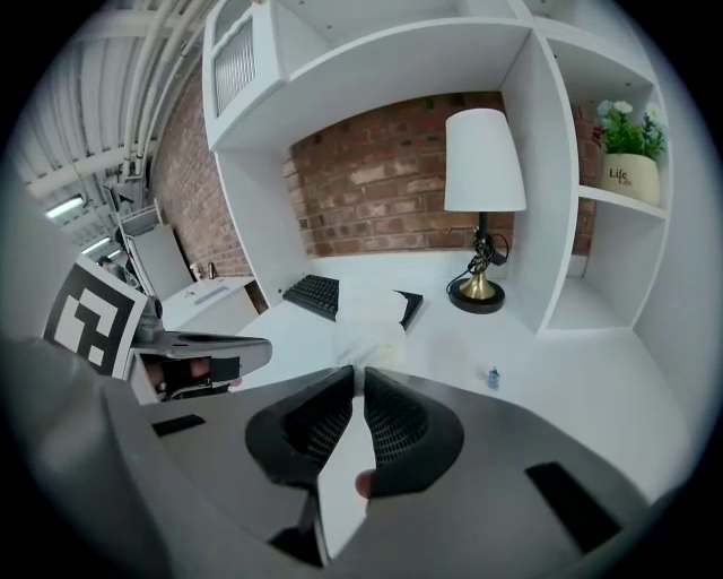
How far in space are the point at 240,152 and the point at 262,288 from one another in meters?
0.427

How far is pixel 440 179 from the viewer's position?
42.6 cm

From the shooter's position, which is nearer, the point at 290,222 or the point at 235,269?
the point at 290,222

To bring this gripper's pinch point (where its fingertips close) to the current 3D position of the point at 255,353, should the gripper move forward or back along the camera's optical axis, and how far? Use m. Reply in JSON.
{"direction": "forward", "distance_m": 0.036}

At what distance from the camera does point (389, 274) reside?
55.5 cm

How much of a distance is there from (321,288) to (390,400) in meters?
0.455

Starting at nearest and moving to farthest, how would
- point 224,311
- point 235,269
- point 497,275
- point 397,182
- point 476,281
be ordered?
1. point 476,281
2. point 497,275
3. point 397,182
4. point 224,311
5. point 235,269

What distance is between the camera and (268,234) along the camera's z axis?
499mm

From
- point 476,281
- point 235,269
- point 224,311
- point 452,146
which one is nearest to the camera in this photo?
point 452,146

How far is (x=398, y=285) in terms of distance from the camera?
49.8 centimetres

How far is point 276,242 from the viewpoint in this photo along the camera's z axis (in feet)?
1.737

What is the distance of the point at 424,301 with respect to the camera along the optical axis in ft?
1.321

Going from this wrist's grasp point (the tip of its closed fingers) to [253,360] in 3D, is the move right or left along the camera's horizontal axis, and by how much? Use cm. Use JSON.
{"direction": "left", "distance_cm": 9.5}

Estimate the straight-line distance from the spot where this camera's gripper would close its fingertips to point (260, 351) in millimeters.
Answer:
104

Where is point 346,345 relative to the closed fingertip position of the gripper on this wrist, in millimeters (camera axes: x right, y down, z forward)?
(-4, -10, 11)

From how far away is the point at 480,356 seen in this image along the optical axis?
0.235 meters

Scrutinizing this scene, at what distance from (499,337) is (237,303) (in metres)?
1.196

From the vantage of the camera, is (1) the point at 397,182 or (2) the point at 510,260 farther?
(1) the point at 397,182

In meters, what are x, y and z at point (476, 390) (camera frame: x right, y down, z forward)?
(0.161, 0.147, 0.191)

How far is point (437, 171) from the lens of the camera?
41.7 centimetres

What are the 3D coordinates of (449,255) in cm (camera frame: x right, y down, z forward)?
(24.9, -8.8, 45.2)

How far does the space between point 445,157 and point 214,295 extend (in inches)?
51.52

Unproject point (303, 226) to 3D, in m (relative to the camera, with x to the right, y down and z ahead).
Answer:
(-0.253, -0.257, 0.700)

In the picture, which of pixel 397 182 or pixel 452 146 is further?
pixel 397 182

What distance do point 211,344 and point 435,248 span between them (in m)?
0.586

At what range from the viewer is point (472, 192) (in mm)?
227

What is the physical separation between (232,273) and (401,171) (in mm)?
1385
